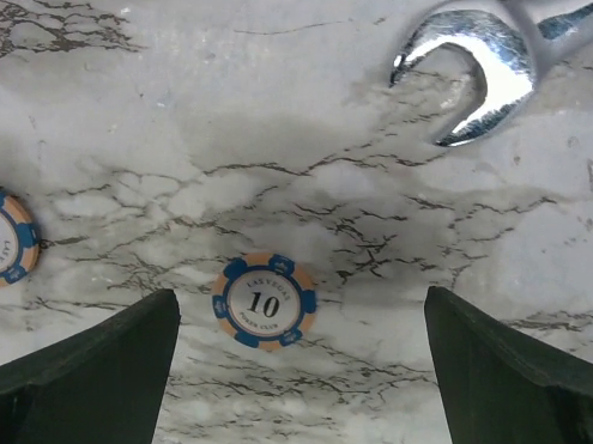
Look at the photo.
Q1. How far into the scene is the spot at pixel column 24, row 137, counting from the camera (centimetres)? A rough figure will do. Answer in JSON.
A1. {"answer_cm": 17}

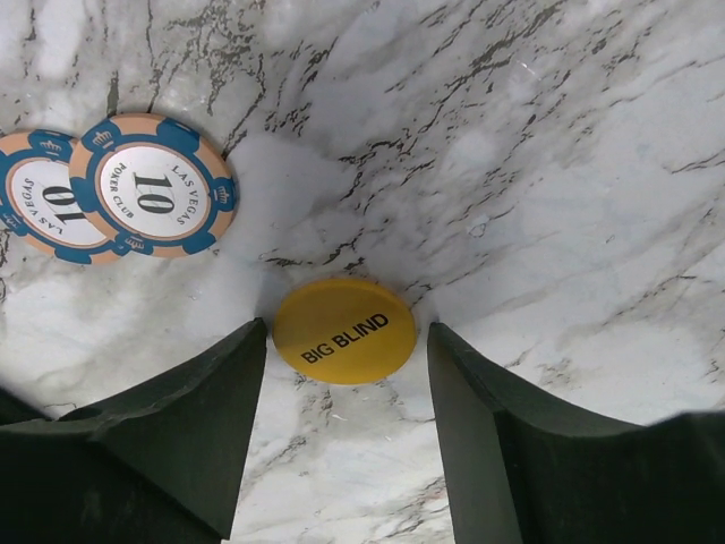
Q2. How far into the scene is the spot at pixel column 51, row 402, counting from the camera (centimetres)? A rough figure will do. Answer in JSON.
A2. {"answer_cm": 18}

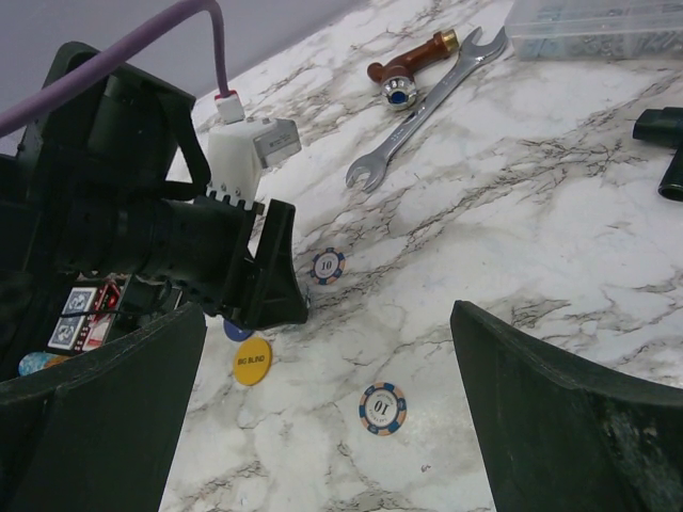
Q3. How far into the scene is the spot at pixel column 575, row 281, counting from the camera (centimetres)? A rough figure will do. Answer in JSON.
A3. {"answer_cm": 30}

